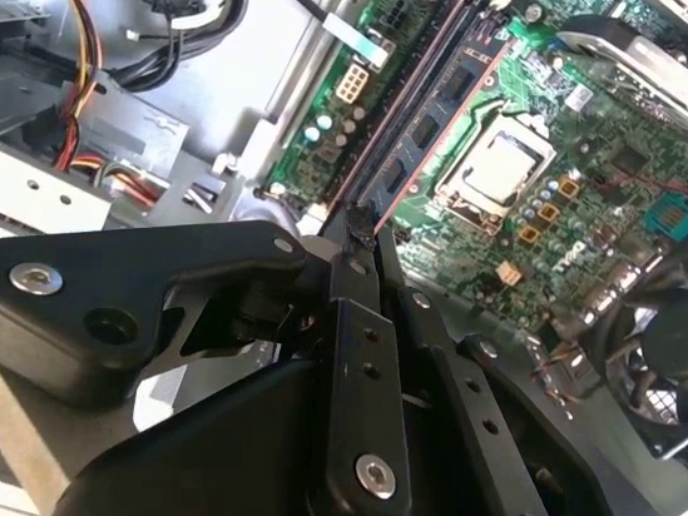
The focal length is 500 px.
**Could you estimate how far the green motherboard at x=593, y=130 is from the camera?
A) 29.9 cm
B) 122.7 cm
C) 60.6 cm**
A

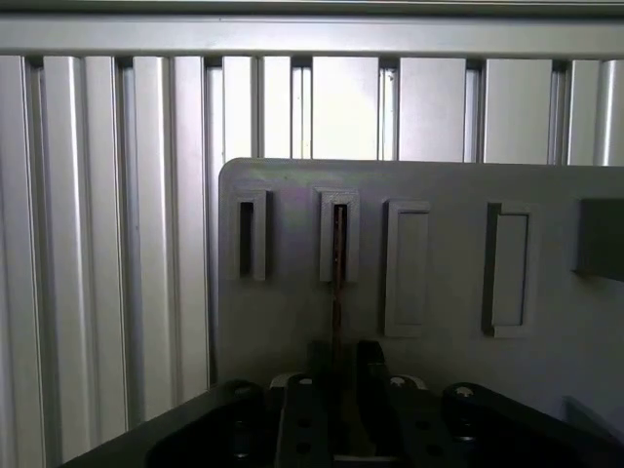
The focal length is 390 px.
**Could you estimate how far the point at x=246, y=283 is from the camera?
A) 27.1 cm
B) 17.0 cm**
B

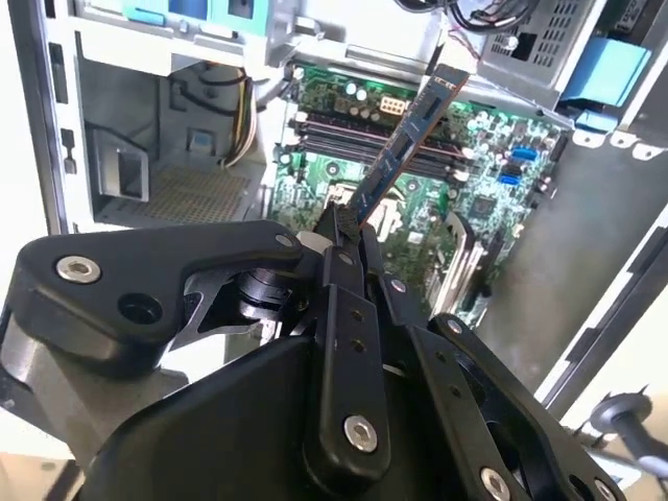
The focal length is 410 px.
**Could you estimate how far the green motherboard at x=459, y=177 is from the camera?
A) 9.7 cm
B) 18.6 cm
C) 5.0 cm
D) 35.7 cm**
D

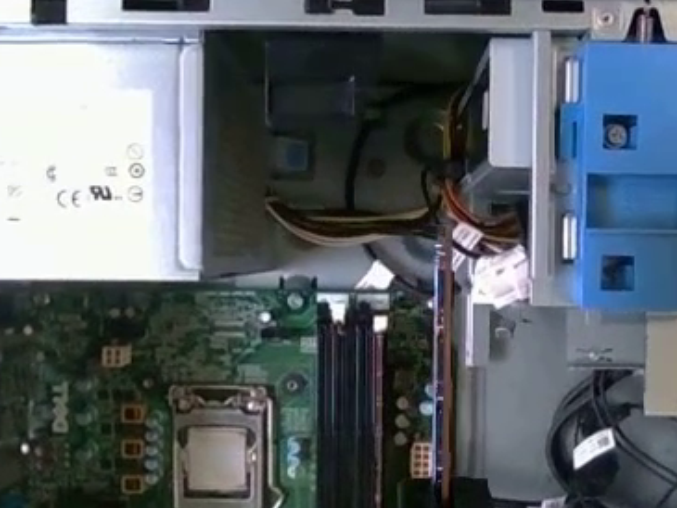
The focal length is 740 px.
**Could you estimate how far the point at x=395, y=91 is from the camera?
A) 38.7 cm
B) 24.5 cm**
A

